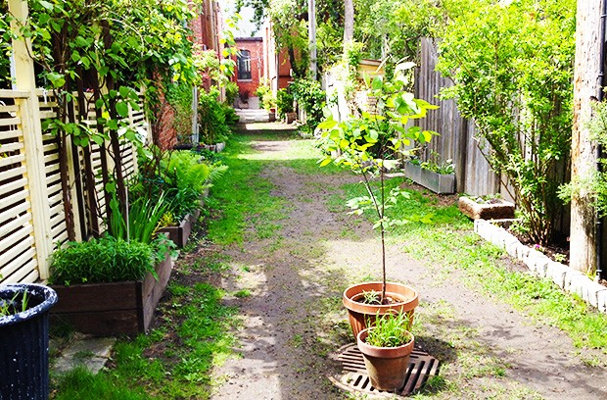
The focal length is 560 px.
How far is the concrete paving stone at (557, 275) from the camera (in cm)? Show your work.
Edges: (559, 262), (555, 283)
Actual size ≈ 18.9 cm
Size in pixels = √((559 − 555)² + (283 − 262)²) = 21 px
Depth = focal length × actual size / size in pixels = 560 × 18.9 / 21 = 504.0 cm
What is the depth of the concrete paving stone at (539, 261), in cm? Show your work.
Edges: (526, 258), (547, 267)
Actual size ≈ 21.9 cm
Size in pixels = √((547 − 526)² + (267 − 258)²) = 23 px
Depth = focal length × actual size / size in pixels = 560 × 21.9 / 23 = 533.2 cm
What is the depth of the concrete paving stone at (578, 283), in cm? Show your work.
Edges: (564, 277), (587, 288)
Actual size ≈ 20.9 cm
Size in pixels = √((587 − 564)² + (288 − 277)²) = 25 px
Depth = focal length × actual size / size in pixels = 560 × 20.9 / 25 = 468.2 cm
